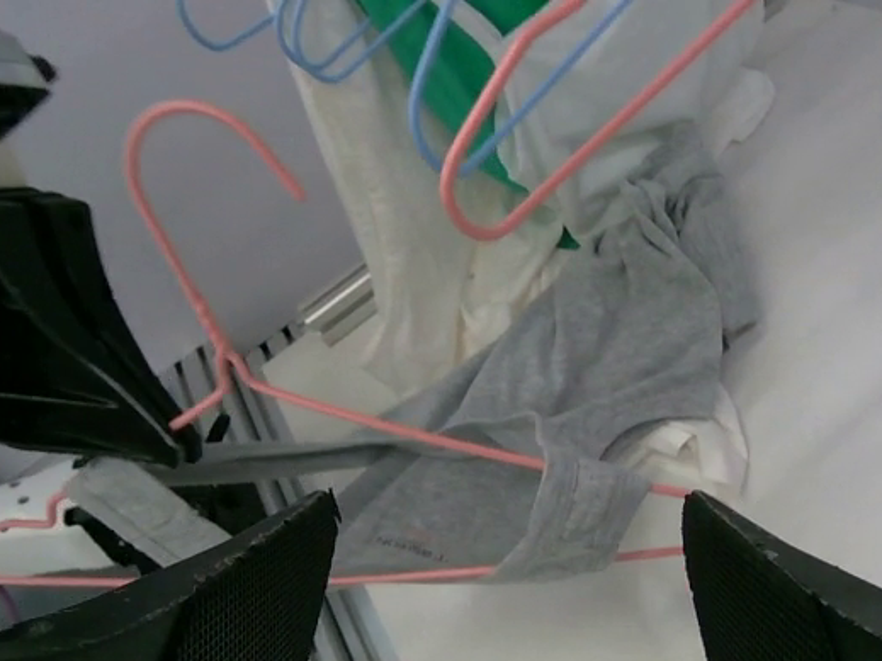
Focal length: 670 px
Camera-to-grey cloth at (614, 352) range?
Somewhere near 48.7 centimetres.
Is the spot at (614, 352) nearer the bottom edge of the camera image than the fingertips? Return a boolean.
False.
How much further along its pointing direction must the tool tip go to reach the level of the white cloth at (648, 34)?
Approximately 41.8 centimetres.
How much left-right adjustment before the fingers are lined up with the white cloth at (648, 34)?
Approximately 9.3 centimetres to the right.
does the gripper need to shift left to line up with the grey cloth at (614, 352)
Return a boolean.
False
